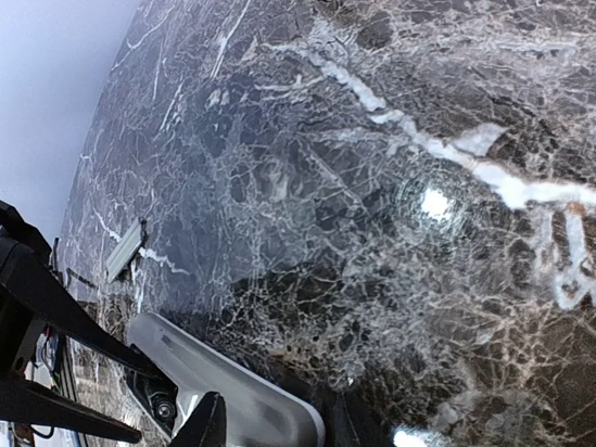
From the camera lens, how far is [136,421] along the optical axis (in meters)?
0.200

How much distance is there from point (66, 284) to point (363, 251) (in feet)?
1.616

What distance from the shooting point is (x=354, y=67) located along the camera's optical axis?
12.3 centimetres

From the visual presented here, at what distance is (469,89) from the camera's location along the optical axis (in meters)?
0.089

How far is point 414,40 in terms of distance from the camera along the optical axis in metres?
0.105

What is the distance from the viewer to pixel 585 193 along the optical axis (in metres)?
0.064

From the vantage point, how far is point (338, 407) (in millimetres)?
98

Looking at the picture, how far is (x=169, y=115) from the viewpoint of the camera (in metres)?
0.250

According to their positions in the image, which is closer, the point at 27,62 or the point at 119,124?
the point at 119,124

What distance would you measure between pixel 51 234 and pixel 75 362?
1.257ft

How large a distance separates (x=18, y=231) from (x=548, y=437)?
0.662 feet

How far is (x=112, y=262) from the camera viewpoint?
0.845 feet

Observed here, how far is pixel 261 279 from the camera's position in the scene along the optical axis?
137 millimetres

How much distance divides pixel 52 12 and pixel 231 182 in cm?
61.4

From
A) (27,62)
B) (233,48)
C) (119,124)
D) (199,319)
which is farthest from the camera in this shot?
(27,62)

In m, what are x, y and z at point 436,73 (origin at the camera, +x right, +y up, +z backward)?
(0.041, 0.044, -0.098)

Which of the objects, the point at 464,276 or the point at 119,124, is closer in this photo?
the point at 464,276

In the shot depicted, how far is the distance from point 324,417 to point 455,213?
0.070 meters

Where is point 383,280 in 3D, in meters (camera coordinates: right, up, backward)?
(0.023, -0.015, -0.099)

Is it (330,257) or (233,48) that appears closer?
(330,257)

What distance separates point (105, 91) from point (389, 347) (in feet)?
1.974

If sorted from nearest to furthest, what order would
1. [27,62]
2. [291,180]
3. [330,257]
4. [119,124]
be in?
1. [330,257]
2. [291,180]
3. [119,124]
4. [27,62]

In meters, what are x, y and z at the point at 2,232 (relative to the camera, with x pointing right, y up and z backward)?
(-0.127, -0.004, -0.125)
